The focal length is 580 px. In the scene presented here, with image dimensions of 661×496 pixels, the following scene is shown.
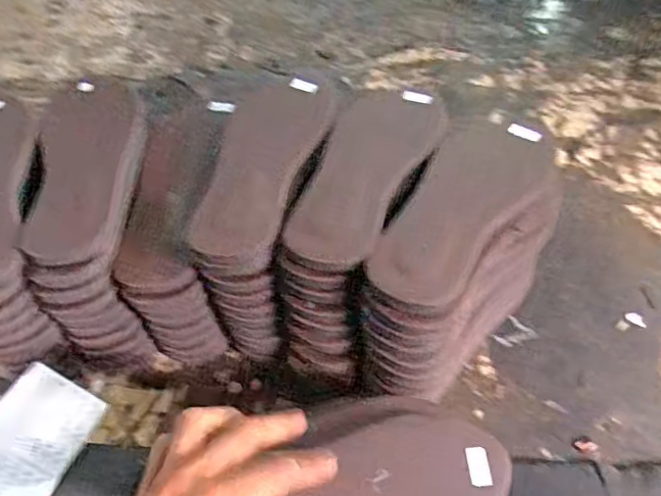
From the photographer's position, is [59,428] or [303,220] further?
[59,428]

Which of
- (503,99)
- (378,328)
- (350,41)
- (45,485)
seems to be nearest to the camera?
(378,328)

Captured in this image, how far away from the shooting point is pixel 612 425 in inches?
19.93

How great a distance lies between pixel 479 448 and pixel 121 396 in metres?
0.340

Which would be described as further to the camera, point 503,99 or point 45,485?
point 503,99

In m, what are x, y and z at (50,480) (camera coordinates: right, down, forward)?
(-0.239, 0.198, 0.499)

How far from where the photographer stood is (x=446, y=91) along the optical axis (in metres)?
0.741

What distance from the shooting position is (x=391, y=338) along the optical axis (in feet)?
1.471

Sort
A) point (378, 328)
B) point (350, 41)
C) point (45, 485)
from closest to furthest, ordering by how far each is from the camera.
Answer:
point (378, 328)
point (45, 485)
point (350, 41)

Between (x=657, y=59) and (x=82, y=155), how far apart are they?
0.717 m

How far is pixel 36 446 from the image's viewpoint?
1.660 feet

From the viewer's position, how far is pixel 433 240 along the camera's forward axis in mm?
450

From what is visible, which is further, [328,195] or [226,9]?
[226,9]

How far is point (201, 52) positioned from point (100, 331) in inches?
19.33

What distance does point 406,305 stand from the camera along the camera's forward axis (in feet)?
1.383

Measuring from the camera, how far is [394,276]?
0.428 meters

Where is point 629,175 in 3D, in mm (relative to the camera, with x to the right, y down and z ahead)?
(338, -82, 659)

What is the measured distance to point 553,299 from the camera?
58.3cm

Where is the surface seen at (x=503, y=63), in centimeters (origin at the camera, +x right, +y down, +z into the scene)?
(23.2, -24.7, 78.3)

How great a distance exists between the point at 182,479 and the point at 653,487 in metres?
0.373

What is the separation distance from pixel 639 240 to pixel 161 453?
51.0 cm

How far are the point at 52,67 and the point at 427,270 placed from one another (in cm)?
68.1

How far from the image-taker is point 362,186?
19.05 inches
